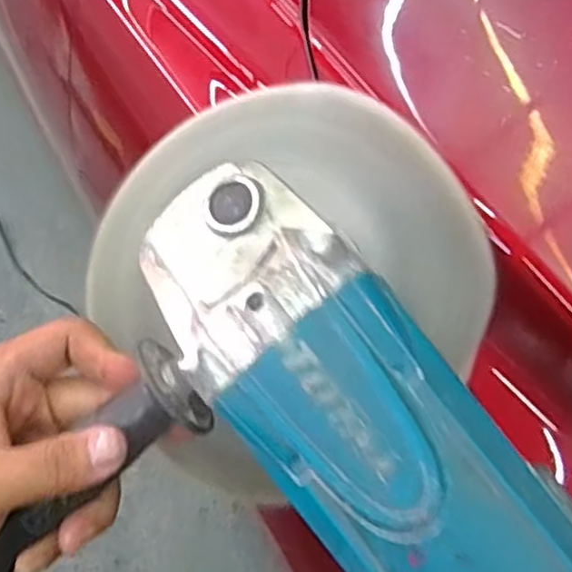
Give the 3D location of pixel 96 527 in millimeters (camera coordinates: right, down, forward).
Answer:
(-84, 106, 320)

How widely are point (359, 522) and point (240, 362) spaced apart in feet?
0.23

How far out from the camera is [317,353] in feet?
0.85

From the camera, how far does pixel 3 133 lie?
1633 millimetres

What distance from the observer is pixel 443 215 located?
36.5cm

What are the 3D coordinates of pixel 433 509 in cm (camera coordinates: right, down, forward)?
(4.9, 7.4, 24.2)

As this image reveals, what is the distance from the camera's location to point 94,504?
0.32m

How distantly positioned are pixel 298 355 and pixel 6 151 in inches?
61.83

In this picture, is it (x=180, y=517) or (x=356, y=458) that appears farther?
(x=180, y=517)

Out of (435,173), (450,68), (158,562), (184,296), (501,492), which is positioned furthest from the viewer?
(158,562)

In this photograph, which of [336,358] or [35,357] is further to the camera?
[35,357]

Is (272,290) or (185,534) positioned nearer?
(272,290)

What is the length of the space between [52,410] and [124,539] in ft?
3.51

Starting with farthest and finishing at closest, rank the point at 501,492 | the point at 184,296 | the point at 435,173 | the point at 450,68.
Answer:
the point at 450,68
the point at 435,173
the point at 184,296
the point at 501,492

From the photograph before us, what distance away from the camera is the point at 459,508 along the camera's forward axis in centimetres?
24.3

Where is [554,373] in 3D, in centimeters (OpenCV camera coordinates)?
(14.4, 4.5, 37.8)

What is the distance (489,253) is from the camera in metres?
0.37

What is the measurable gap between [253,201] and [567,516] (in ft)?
0.55

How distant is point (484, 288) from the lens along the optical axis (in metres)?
0.38

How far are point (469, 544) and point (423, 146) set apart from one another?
0.660 feet

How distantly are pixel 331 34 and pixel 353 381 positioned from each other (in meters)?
0.25

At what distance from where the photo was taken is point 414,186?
0.37 meters

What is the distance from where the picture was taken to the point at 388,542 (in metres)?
0.25
